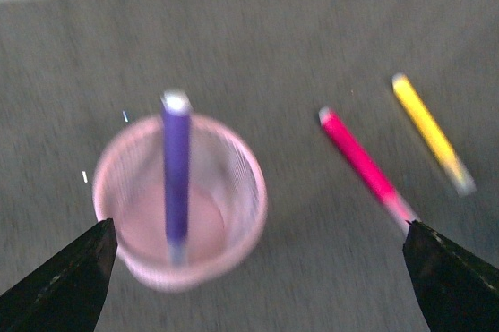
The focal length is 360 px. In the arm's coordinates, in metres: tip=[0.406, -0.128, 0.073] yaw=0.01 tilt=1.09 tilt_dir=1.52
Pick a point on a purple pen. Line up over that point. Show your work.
Purple pen: pixel (176, 101)
Spot straight below the gripper: (199, 322)
Offset right in the image ≈ -0.028 m
Offset up in the image ≈ 0.089 m
Image right, in the arm's axes = (cos(yaw), sin(yaw)) = (cos(0.01), sin(0.01)) = (1.000, 0.010)
Image up, in the arm's axes = (-sin(yaw), cos(yaw)) = (-0.010, 1.000)
Move = offset right · image right + offset up · image up = -0.028 · (1.000, 0.010) + 0.089 · (-0.010, 1.000) = (-0.029, 0.089) m
Target = tip + move = (0.406, -0.128) + (-0.029, 0.089) = (0.377, -0.039) m
Length of the move = √((-0.029)² + 0.089²) = 0.094 m
Lined up to begin with (within 0.02 m)? 0.094 ≥ 0.02, so no
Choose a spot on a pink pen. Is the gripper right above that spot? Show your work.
Pink pen: pixel (373, 176)
Spot straight below the gripper: (199, 322)
Offset right in the image ≈ 0.152 m
Offset up in the image ≈ 0.126 m
Image right, in the arm's axes = (cos(yaw), sin(yaw)) = (cos(0.01), sin(0.01)) = (1.000, 0.010)
Image up, in the arm's axes = (-sin(yaw), cos(yaw)) = (-0.010, 1.000)
Move = offset right · image right + offset up · image up = 0.152 · (1.000, 0.010) + 0.126 · (-0.010, 1.000) = (0.151, 0.128) m
Target = tip + move = (0.406, -0.128) + (0.151, 0.128) = (0.557, 0.000) m
Length of the move = √(0.151² + 0.128²) = 0.198 m
Lined up (within 0.02 m)? 0.198 ≥ 0.02, so no
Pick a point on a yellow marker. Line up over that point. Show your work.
Yellow marker: pixel (410, 101)
Spot straight below the gripper: (199, 322)
Offset right in the image ≈ 0.212 m
Offset up in the image ≈ 0.221 m
Image right, in the arm's axes = (cos(yaw), sin(yaw)) = (cos(0.01), sin(0.01)) = (1.000, 0.010)
Image up, in the arm's axes = (-sin(yaw), cos(yaw)) = (-0.010, 1.000)
Move = offset right · image right + offset up · image up = 0.212 · (1.000, 0.010) + 0.221 · (-0.010, 1.000) = (0.210, 0.223) m
Target = tip + move = (0.406, -0.128) + (0.210, 0.223) = (0.616, 0.095) m
Length of the move = √(0.210² + 0.223²) = 0.306 m
Lined up to begin with (within 0.02 m)? 0.306 ≥ 0.02, so no
